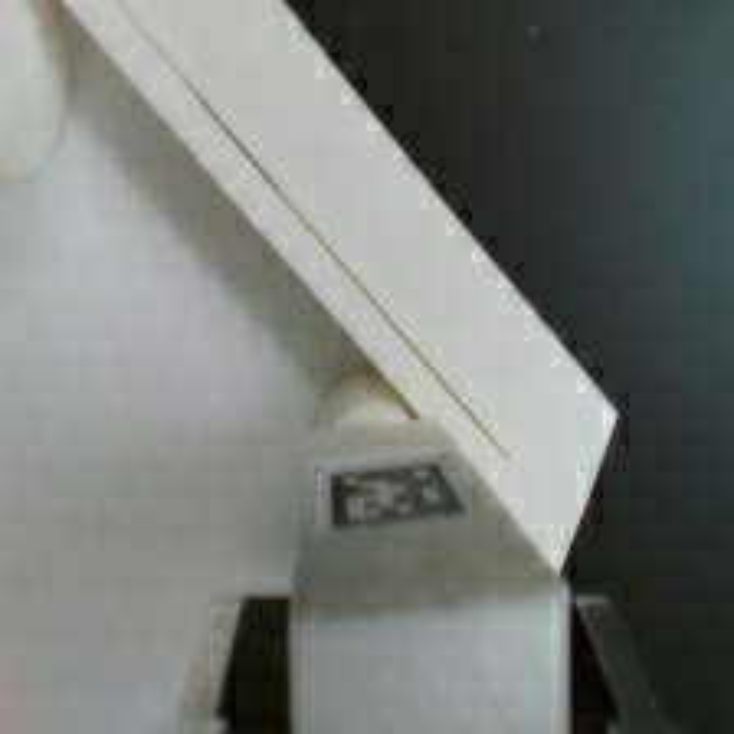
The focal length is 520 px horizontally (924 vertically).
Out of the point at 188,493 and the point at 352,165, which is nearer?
the point at 352,165

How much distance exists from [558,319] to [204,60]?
107 millimetres

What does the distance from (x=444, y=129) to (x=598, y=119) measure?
46 millimetres

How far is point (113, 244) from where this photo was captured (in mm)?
144

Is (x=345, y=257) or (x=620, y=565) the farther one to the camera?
(x=620, y=565)

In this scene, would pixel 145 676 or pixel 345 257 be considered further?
pixel 145 676

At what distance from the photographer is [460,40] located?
0.148m

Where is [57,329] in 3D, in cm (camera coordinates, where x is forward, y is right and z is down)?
(14.4, -8.7, -0.5)

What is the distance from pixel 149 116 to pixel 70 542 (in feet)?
0.237

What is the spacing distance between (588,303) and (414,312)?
6.5 centimetres

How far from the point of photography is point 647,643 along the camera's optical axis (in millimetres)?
169

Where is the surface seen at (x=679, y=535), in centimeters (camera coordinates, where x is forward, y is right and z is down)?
(16.6, 9.8, 3.1)

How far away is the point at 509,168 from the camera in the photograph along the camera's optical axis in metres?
0.152

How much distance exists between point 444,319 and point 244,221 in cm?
6.0

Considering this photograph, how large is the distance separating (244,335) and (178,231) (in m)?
0.024

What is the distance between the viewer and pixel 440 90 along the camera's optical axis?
14.9 centimetres

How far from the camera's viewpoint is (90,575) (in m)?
0.151

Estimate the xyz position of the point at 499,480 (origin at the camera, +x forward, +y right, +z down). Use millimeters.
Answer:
(130, 32, 17)

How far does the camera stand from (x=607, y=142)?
0.154m

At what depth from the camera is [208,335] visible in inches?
5.82

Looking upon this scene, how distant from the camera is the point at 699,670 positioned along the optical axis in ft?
0.560
